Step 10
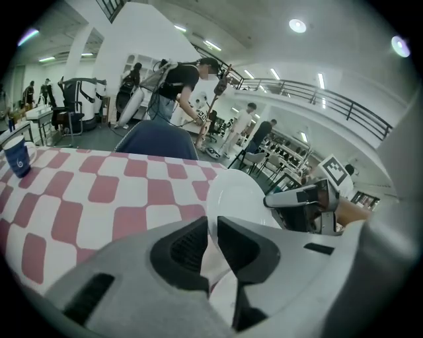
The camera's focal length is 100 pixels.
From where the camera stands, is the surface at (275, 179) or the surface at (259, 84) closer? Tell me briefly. The surface at (275, 179) is nearer.
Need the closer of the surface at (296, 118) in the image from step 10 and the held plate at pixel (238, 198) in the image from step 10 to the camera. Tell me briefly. The nearer one is the held plate at pixel (238, 198) in the image from step 10.
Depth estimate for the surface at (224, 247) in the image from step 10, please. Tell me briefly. Its depth is about 0.09 m.
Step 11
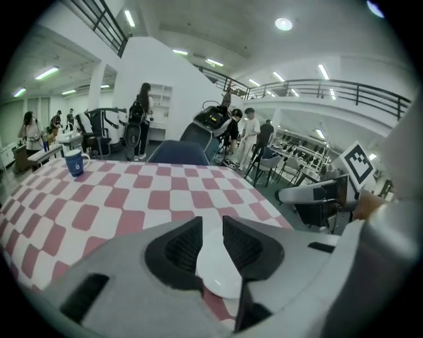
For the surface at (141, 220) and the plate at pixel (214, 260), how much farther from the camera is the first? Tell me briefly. 0.04 m more distance.
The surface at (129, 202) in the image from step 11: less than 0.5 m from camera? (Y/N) Y
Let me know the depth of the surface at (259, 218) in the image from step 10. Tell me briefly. Close to 0.15 m.
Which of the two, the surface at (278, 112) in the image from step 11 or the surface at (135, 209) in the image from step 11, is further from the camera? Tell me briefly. The surface at (278, 112) in the image from step 11, by depth.
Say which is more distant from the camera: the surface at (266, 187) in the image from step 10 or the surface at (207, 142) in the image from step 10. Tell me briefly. The surface at (207, 142) in the image from step 10, it's more distant.
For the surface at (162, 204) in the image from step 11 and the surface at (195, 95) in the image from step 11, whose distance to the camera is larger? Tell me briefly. The surface at (195, 95) in the image from step 11 is further away.
